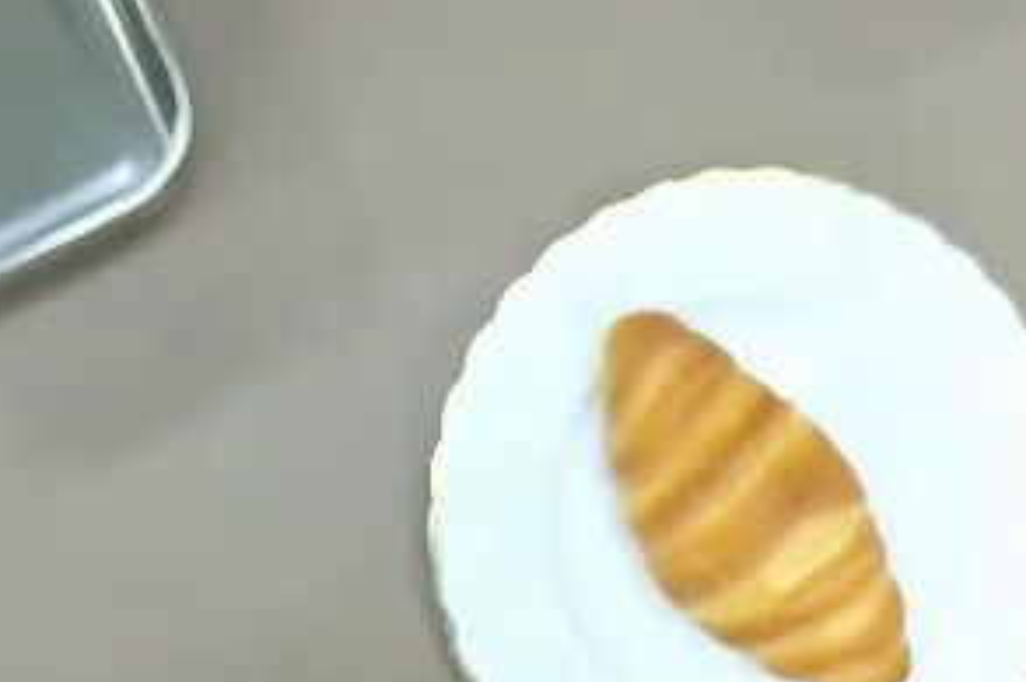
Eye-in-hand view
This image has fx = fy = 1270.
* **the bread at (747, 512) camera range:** 0.367 metres
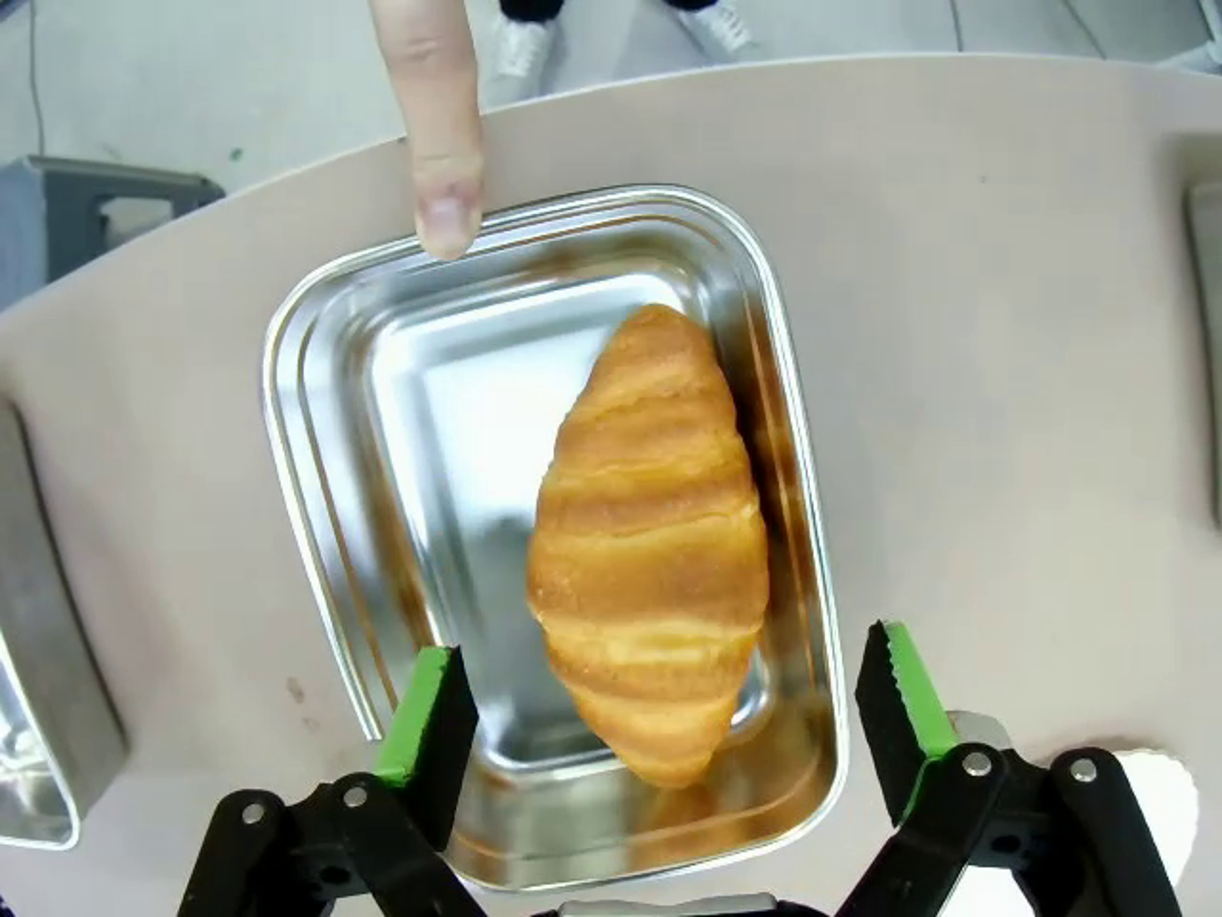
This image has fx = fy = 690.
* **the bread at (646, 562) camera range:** 0.177 metres
